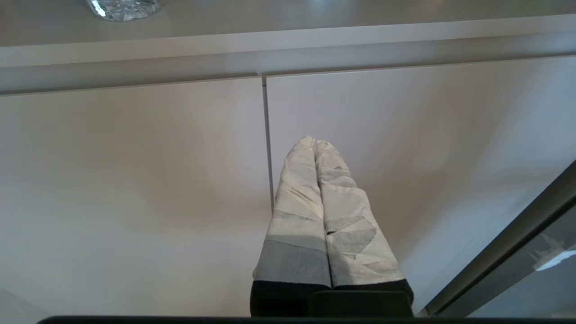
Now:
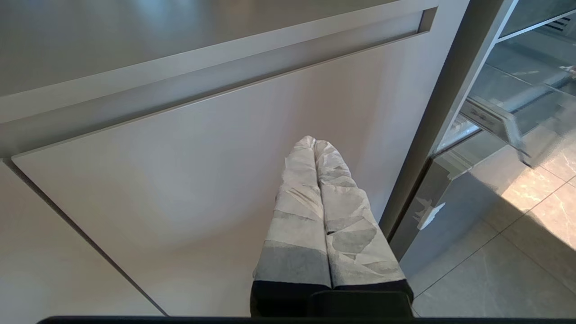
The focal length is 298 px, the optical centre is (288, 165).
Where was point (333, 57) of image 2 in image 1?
[533, 61]
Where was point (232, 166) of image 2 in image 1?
[400, 138]
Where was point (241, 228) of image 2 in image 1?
[373, 201]
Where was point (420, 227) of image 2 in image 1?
[537, 268]
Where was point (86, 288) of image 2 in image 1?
[250, 204]
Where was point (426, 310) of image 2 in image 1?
out of view
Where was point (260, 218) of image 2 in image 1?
[392, 197]
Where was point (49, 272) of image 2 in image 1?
[240, 180]
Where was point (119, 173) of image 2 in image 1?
[326, 114]
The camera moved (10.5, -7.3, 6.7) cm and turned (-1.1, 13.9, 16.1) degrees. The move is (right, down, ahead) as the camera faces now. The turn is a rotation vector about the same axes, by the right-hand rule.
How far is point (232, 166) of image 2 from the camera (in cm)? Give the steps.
In image 1: (400, 138)
Lens distortion: small
Corrected for the turn = (400, 138) rotated by (1.1, -13.9, -16.1) degrees = (312, 115)
Shift in x = 312 − 232 = 80 px
Pixels from centre = 312 − 288 = 24 px
Depth = (focal length × move right − pixels from centre × move ahead) ÷ shift = (298 × 10.5 − 24 × 6.7) ÷ 80 = (3129 − 160.8) ÷ 80 = 2968.2 ÷ 80 = 37.1 cm
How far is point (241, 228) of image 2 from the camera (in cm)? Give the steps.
In image 1: (373, 201)
Lens distortion: small
Corrected for the turn = (373, 201) rotated by (1.1, -13.9, -16.1) degrees = (305, 180)
Shift in x = 305 − 241 = 64 px
Pixels from centre = 305 − 288 = 17 px
Depth = (focal length × move right − pixels from centre × move ahead) ÷ shift = (298 × 10.5 − 17 × 6.7) ÷ 64 = (3129 − 113.9) ÷ 64 = 3015.1 ÷ 64 = 47.1 cm
